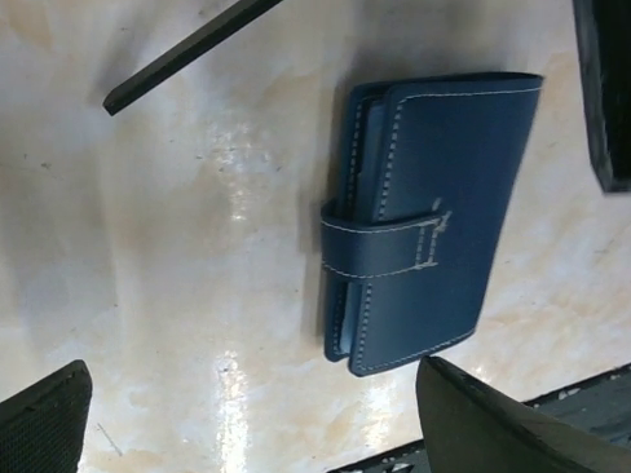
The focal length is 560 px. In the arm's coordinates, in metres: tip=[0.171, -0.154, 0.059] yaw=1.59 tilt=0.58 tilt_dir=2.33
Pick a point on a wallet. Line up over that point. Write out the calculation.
Wallet: pixel (436, 131)
Going straight down, the gripper lands at: (192, 291)
Error right in the picture ≈ 0.074 m
Error up in the picture ≈ 0.052 m
Picture right, in the arm's axes = (cos(yaw), sin(yaw)) = (cos(1.59), sin(1.59)) = (-0.019, 1.000)
Picture up, in the arm's axes = (-sin(yaw), cos(yaw)) = (-1.000, -0.019)
Move = error right · picture right + error up · picture up = 0.074 · (-0.019, 1.000) + 0.052 · (-1.000, -0.019) = (-0.053, 0.073) m
Target = tip + move = (0.171, -0.154) + (-0.053, 0.073) = (0.118, -0.081) m
Length of the move = √((-0.053)² + 0.073²) = 0.090 m
Already lined up (within 0.02 m)? 0.090 ≥ 0.02, so no
